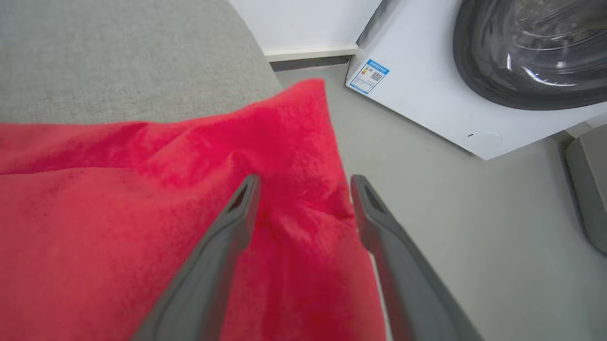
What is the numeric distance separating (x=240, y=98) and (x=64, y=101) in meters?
0.119

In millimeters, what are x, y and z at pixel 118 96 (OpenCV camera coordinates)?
(-127, -49, 156)

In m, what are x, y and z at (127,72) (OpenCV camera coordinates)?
(-0.129, -0.071, 0.168)

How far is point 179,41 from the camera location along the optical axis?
204 mm

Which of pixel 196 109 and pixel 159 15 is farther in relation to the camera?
pixel 159 15

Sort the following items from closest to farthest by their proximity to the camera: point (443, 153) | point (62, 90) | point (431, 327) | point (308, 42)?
point (431, 327) < point (62, 90) < point (308, 42) < point (443, 153)

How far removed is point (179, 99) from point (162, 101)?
1.2 cm

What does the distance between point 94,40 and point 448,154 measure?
31.06 inches

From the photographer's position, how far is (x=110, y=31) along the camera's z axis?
0.179 meters

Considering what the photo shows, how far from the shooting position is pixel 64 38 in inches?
6.35

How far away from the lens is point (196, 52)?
8.19 inches

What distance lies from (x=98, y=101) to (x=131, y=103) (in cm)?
1.9

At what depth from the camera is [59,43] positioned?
15.8cm

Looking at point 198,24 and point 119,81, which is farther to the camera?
point 198,24

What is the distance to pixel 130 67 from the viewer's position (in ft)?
0.561

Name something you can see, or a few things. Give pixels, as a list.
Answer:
- red garment (118,213)
- grey floor (450,213)
- white washing machine (450,94)

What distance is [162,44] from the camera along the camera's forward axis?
195mm

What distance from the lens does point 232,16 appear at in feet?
0.910
